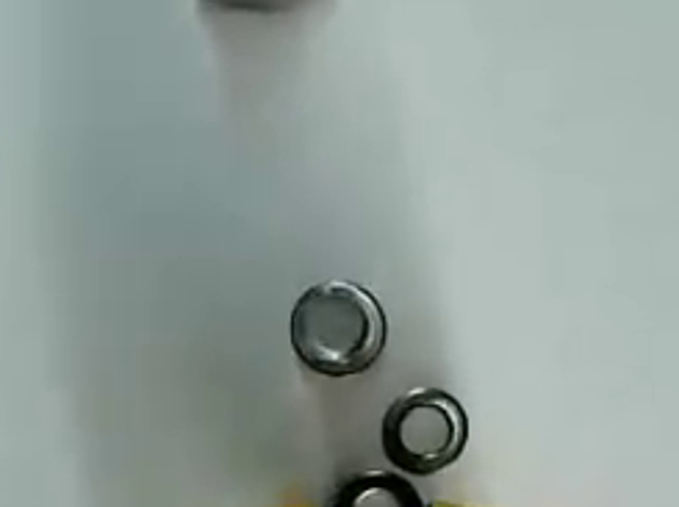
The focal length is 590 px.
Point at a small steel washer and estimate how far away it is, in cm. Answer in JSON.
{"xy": [419, 400], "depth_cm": 12.8}
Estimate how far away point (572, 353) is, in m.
0.130
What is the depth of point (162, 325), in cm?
13.0
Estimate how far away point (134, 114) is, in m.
0.137
